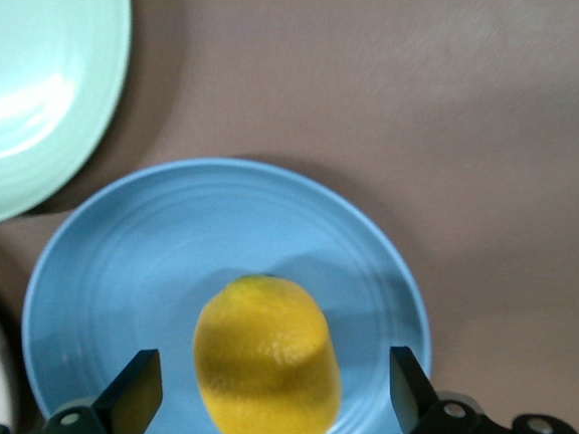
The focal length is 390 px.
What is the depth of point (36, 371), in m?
0.19
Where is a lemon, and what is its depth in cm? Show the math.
Pixel: (267, 364)
Edges: (194, 363), (337, 363)
Size in pixels = 337 − 194 = 143 px
Physical size ≈ 5.7 cm
Distance from the camera = focal length × physical size / size in pixels = 390 × 5.7 / 143 = 15.5 cm
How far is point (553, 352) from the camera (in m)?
0.20
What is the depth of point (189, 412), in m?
0.21
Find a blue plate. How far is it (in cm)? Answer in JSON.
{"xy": [130, 281], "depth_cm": 19.4}
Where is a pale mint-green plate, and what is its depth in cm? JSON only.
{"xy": [38, 78], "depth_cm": 17.6}
